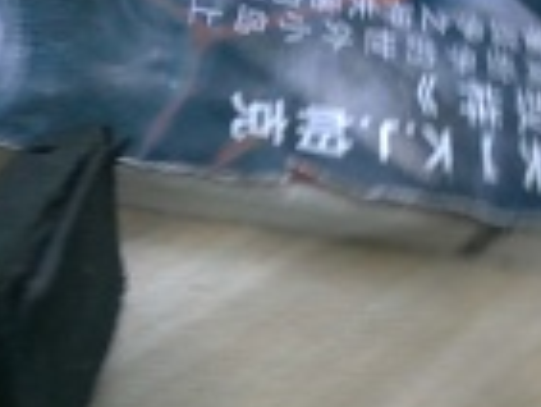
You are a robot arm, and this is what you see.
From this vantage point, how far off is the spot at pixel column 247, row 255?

Approx. 117 mm.

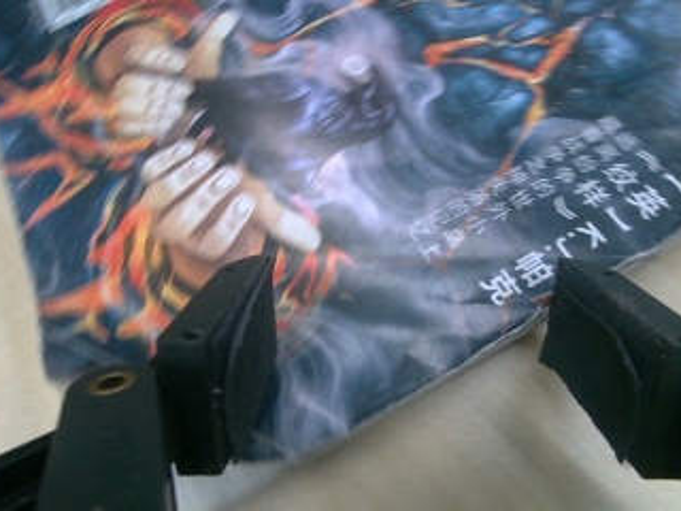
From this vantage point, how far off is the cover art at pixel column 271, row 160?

Approx. 110 mm.

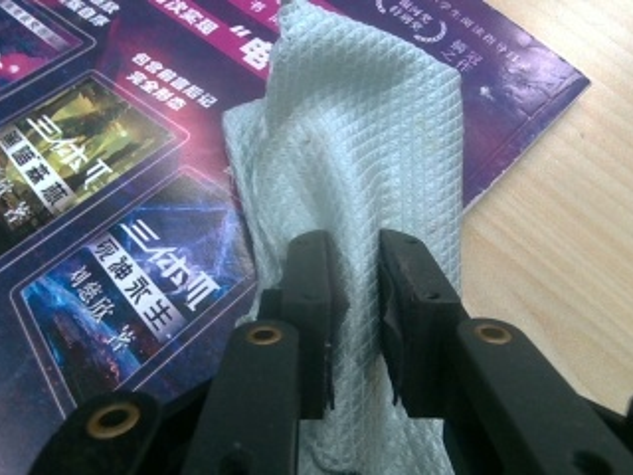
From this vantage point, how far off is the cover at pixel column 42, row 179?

Approx. 120 mm.

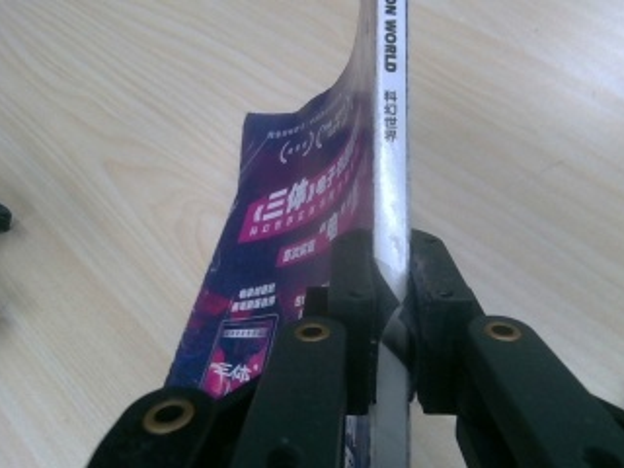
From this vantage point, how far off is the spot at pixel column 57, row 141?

Approx. 318 mm.

